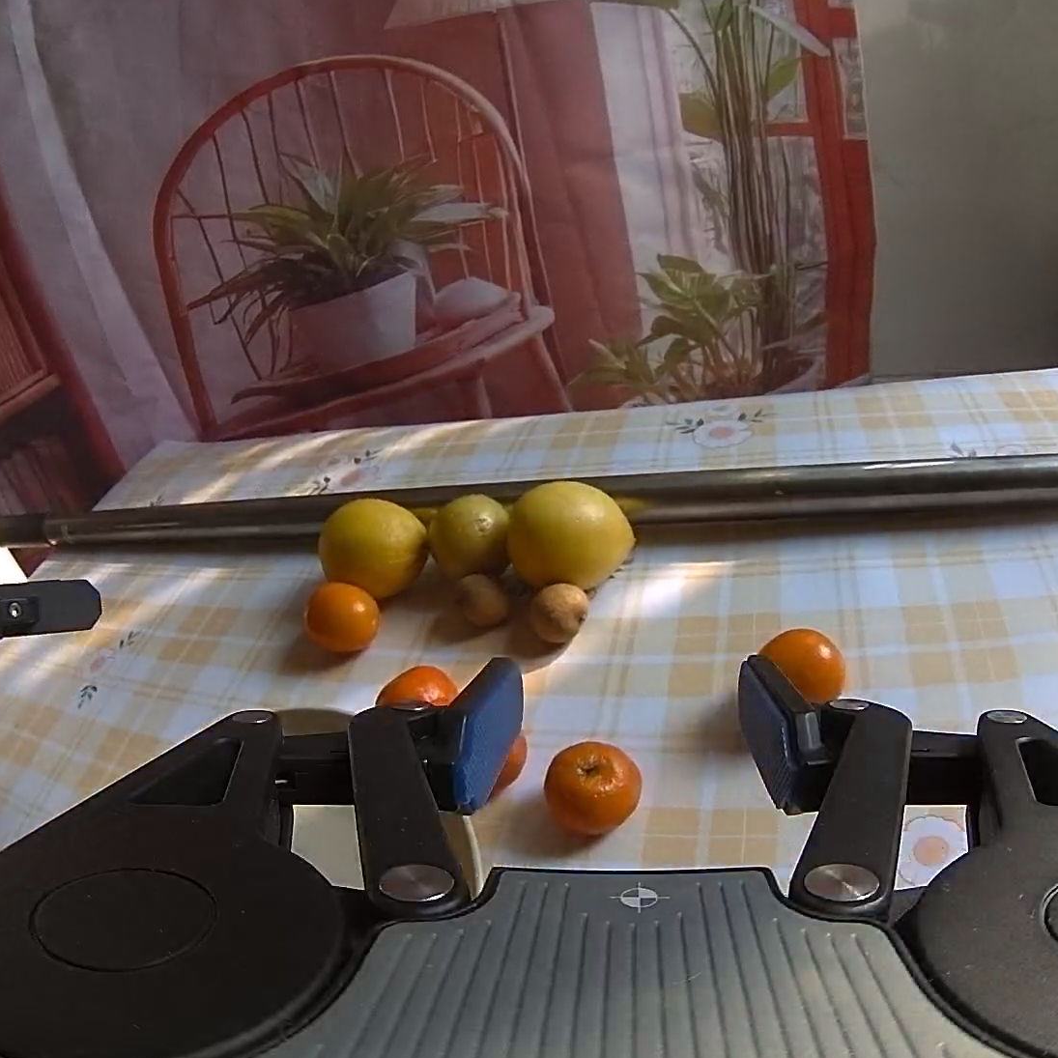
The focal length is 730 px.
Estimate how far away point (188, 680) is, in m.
0.35
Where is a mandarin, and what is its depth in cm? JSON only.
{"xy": [592, 787], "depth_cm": 24.3}
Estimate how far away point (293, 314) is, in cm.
68.8
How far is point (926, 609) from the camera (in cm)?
31.3
